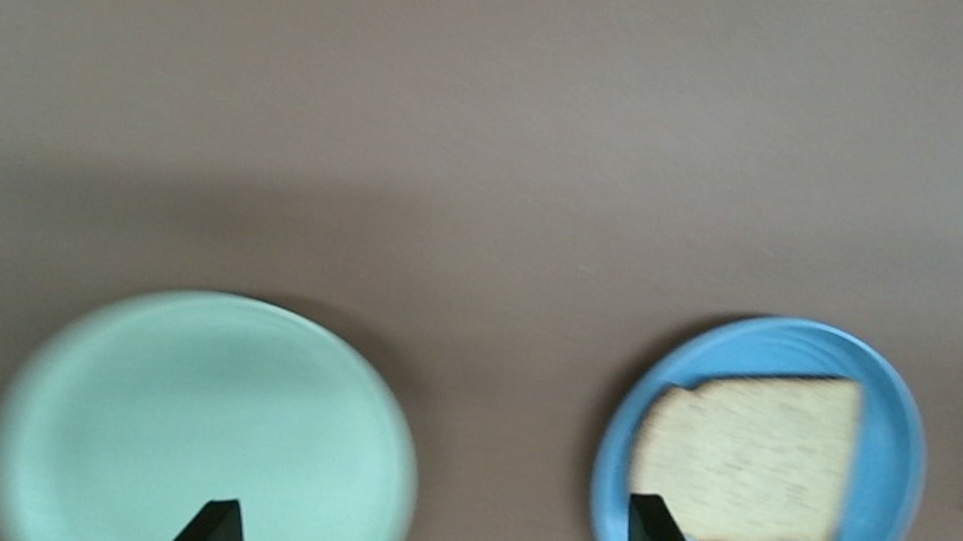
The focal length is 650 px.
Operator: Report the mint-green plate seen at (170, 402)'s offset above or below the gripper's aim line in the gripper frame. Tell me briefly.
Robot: It's 0.025 m down in the gripper's frame.
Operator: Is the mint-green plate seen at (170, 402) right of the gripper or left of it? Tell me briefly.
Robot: Looks like left.
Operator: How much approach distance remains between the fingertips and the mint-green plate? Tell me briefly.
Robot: It's 0.176 m.
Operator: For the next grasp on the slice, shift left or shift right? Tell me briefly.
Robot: Right, as far as I can tell.
